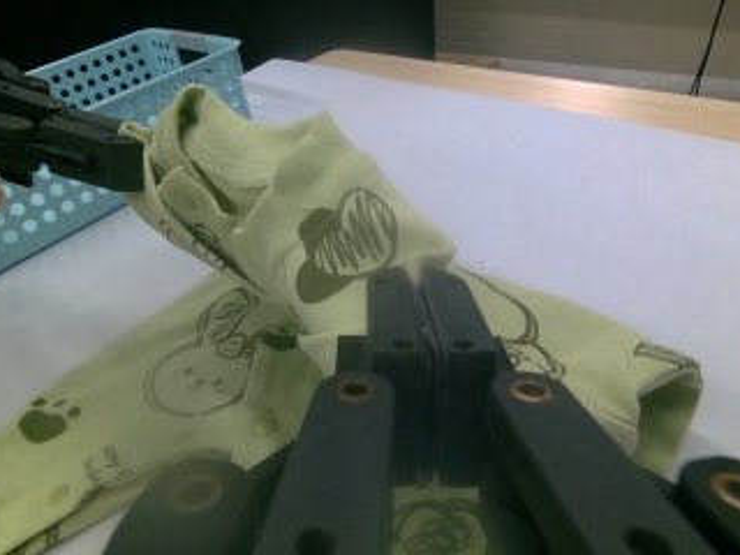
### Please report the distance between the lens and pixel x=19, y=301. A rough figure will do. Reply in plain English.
The distance from the camera to pixel x=19, y=301 is 0.35 meters.

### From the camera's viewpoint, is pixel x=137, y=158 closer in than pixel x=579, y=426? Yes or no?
no

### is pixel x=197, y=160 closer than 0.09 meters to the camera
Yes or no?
no

